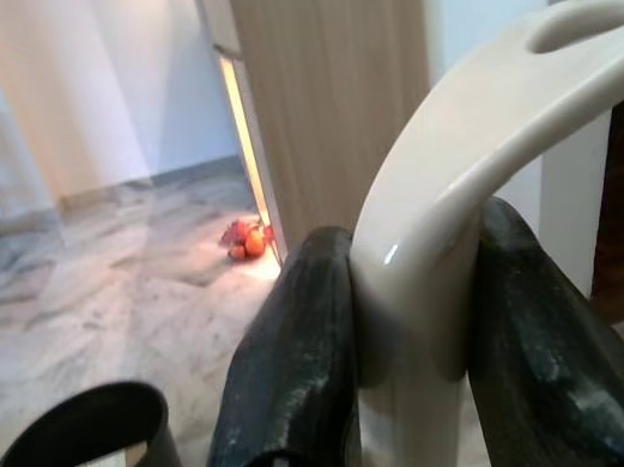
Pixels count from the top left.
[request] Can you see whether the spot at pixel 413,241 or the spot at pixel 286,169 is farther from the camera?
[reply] the spot at pixel 286,169
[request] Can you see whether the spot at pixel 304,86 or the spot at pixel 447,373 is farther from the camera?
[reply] the spot at pixel 304,86
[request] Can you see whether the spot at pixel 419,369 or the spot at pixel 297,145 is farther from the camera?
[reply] the spot at pixel 297,145
